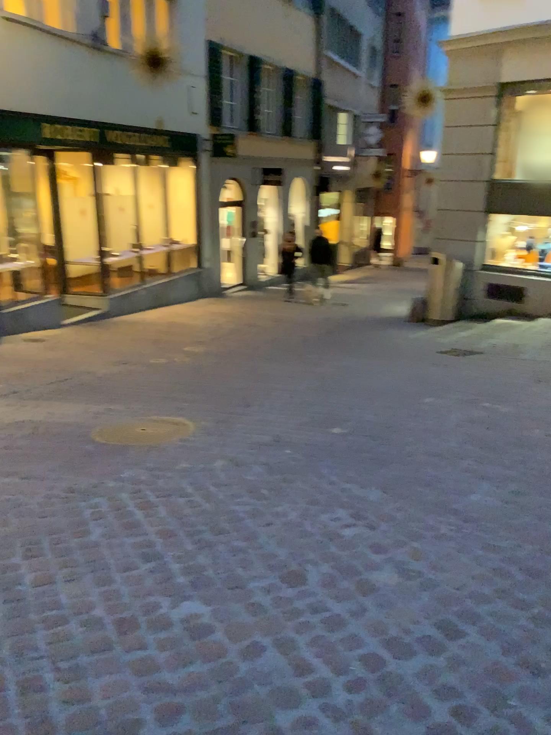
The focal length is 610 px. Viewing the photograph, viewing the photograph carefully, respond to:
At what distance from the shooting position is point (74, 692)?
173cm

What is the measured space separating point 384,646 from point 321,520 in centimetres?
89

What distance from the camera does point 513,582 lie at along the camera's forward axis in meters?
2.29

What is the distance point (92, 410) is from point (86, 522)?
1.98m

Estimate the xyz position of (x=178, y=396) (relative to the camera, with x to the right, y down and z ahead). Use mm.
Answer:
(-783, 299, 4941)

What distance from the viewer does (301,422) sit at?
4.20m

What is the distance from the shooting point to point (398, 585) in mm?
2262

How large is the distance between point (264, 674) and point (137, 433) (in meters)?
2.42

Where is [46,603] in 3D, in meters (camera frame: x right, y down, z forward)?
(-0.80, 0.85, 2.13)

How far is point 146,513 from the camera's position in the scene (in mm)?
2822

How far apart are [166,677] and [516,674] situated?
3.42ft

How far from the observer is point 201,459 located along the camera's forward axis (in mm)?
3525

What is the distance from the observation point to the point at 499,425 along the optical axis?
4.16m

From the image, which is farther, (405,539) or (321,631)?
(405,539)

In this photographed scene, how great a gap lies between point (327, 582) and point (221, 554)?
0.46m

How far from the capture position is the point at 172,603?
2.15m

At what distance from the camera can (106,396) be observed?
16.4ft

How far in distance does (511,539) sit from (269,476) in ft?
4.07

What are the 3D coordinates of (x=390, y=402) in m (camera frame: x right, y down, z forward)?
(0.90, 0.33, 4.73)
